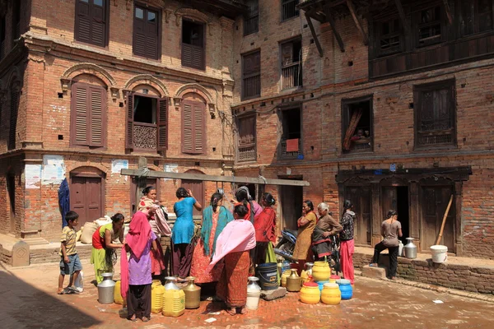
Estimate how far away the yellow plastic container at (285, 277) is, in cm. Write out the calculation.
Opposite edges: (288, 269), (282, 286)
True size ≈ 40.5 cm
Size in the image = sqrt((288 - 282)^2 + (286 - 269)^2) = 18 px
Focal length ≈ 400 px
Distance from the camera = focal length * true size / size in the image = 400 * 40.5 / 18 = 900.0 cm
